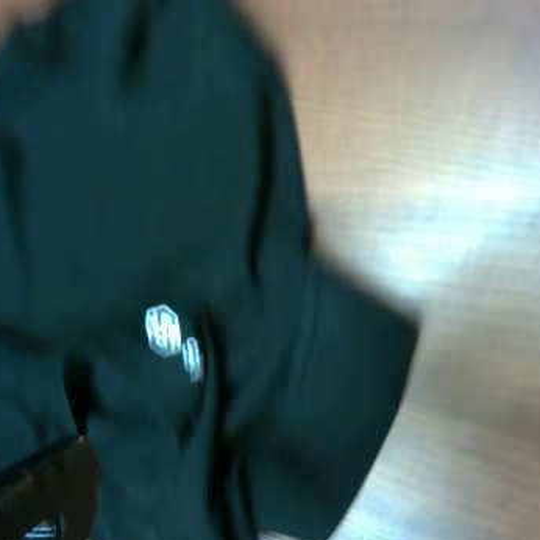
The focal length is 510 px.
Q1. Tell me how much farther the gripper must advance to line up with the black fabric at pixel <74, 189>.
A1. 9.9 in or so.

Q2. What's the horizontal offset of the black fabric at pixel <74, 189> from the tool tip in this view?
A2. 6.8 in to the left or so.

